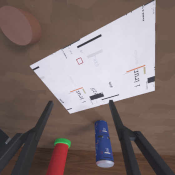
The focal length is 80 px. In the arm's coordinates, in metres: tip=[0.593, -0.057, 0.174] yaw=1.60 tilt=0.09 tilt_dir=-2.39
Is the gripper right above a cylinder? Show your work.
Cylinder: at (19, 26)
Going straight down, the gripper lands at: (85, 75)
Offset right in the image ~ -0.109 m
Offset up in the image ~ 0.108 m
Image right, in the arm's axes = (cos(yaw), sin(yaw)) = (cos(1.60), sin(1.60)) = (-0.029, 1.000)
Image up, in the arm's axes = (-sin(yaw), cos(yaw)) = (-1.000, -0.029)
Move = offset right * image right + offset up * image up = -0.109 * (-0.029, 1.000) + 0.108 * (-1.000, -0.029) = (-0.105, -0.112) m
New position = tip + move = (0.593, -0.057) + (-0.105, -0.112) = (0.488, -0.169) m
Length of the move = sqrt((-0.105)**2 + (-0.112)**2) = 0.154 m
Lined up (within 0.02 m)? 0.154 >= 0.02, so no
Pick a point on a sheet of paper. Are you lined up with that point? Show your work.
Sheet of paper: at (104, 63)
Going straight down, the gripper lands at: (85, 75)
Offset right in the image ~ 0.049 m
Offset up in the image ~ 0.035 m
Image right, in the arm's axes = (cos(yaw), sin(yaw)) = (cos(1.60), sin(1.60)) = (-0.029, 1.000)
Image up, in the arm's axes = (-sin(yaw), cos(yaw)) = (-1.000, -0.029)
Move = offset right * image right + offset up * image up = 0.049 * (-0.029, 1.000) + 0.035 * (-1.000, -0.029) = (-0.036, 0.048) m
New position = tip + move = (0.593, -0.057) + (-0.036, 0.048) = (0.557, -0.009) m
Length of the move = sqrt((-0.036)**2 + 0.048**2) = 0.060 m
Lined up (within 0.02 m)? 0.060 >= 0.02, so no
